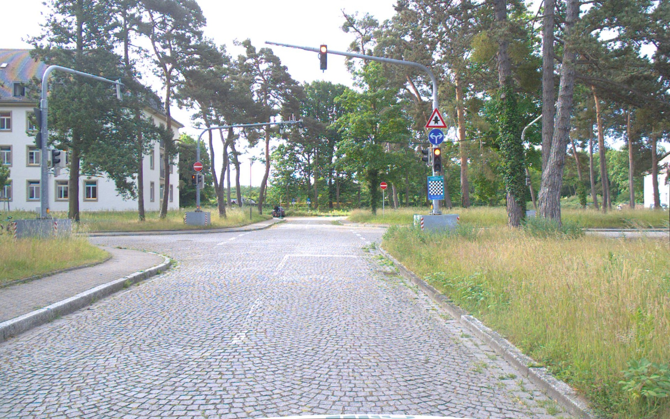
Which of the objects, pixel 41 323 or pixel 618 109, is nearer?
pixel 41 323

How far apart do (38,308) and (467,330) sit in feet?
20.6

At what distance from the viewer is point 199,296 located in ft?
31.5

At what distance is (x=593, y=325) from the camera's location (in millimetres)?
5618

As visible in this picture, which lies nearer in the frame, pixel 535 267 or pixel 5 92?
pixel 535 267

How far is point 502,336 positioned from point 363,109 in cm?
4481

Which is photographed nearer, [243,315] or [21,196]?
[243,315]

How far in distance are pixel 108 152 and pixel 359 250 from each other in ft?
64.1

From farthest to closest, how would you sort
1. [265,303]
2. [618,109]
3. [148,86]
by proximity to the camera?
[148,86] → [618,109] → [265,303]

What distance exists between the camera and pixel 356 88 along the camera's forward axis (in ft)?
171

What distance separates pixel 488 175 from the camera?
42.9 metres

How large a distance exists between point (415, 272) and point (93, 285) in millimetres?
6794

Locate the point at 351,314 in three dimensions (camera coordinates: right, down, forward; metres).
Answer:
(0.15, 1.48, 8.08)

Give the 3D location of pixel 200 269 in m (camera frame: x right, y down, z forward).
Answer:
(-3.59, 1.54, 14.39)

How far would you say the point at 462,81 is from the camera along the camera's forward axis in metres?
26.3

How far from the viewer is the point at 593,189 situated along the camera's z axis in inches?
2896

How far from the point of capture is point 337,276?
1237cm

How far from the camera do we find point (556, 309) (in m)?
6.35

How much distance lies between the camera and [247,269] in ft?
44.6

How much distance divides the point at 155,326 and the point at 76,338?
946 millimetres

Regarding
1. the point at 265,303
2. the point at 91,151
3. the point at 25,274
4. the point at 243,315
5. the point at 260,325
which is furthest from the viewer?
the point at 91,151

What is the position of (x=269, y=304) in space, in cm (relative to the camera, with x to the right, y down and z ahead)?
(-110, 145, 874)

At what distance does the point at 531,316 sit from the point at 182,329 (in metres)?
4.25
